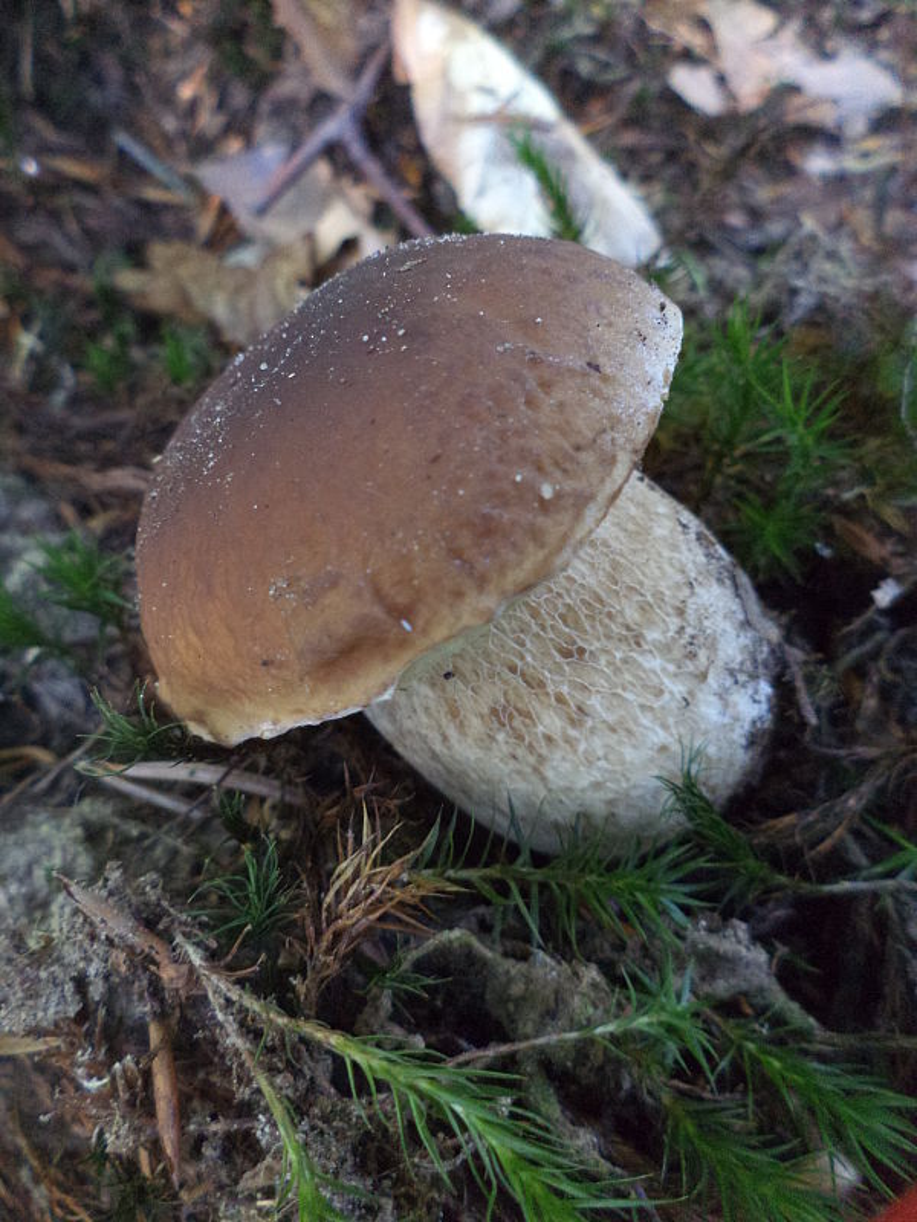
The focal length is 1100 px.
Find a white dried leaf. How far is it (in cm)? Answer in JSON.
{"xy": [295, 206], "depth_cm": 27.1}
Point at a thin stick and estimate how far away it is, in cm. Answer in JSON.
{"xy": [204, 778], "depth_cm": 18.1}
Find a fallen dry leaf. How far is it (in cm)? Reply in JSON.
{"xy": [220, 286], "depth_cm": 26.3}
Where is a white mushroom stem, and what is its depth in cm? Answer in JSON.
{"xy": [596, 686], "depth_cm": 16.0}
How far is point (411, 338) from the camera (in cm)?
13.7
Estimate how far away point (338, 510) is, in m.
0.13
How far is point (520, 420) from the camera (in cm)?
12.9
